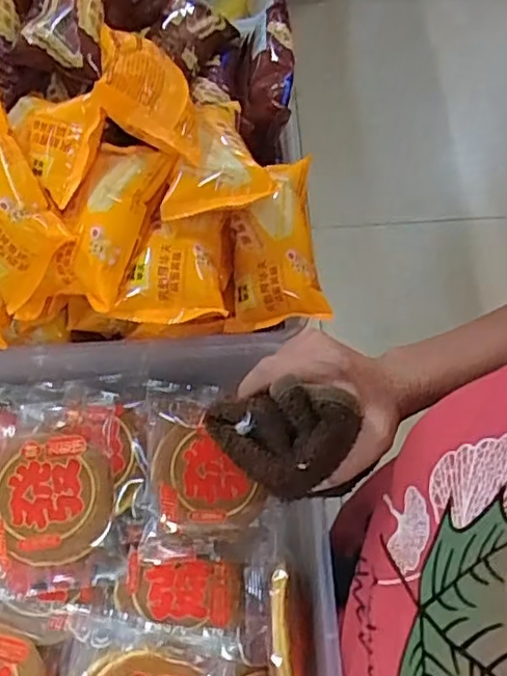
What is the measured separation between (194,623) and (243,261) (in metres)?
0.220

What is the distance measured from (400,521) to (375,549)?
28mm

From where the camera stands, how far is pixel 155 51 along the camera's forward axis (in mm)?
356

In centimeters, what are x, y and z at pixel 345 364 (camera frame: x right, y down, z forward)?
(5.0, 1.5, 34.3)

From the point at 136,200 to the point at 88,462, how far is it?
0.522 ft

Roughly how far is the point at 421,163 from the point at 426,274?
16.7cm

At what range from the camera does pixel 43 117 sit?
0.352 meters

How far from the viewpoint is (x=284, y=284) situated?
0.390m

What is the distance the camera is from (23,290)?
14.55 inches

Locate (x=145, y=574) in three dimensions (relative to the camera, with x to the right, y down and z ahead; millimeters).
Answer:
(-65, 143, 382)

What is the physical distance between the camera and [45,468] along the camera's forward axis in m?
0.376

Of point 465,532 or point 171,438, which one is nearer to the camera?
point 465,532

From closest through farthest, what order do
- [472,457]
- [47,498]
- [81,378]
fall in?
1. [472,457]
2. [47,498]
3. [81,378]

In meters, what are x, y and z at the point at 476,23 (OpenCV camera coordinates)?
(0.236, -0.333, 0.667)

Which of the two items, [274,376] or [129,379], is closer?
[274,376]

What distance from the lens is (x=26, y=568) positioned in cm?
36.8

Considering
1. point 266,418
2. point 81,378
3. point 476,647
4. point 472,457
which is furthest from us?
point 81,378

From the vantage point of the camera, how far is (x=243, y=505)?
392 mm

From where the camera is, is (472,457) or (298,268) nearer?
(472,457)

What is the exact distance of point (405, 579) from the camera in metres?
0.293

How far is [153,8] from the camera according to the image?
37.6 centimetres

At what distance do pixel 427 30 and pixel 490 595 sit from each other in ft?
1.957

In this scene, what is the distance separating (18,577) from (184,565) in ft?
0.316
